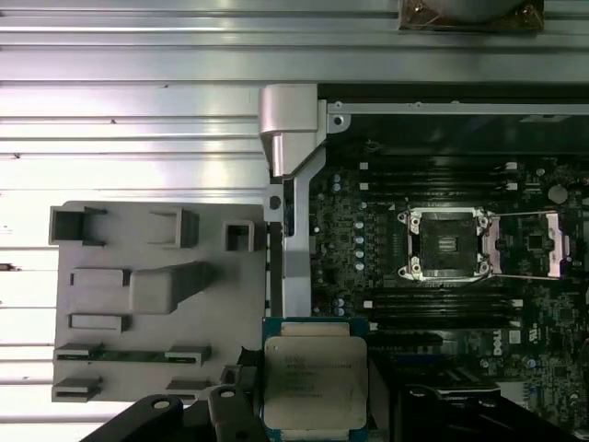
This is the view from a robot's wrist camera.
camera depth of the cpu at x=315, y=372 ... 5.9 in.
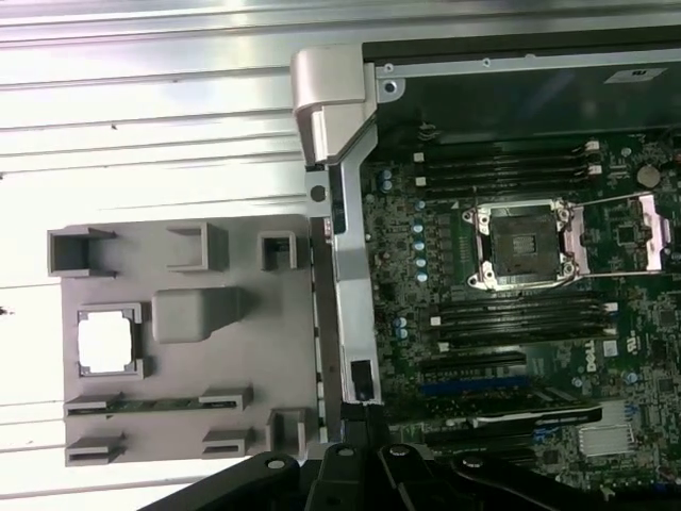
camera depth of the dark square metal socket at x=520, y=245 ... 14.2 in.
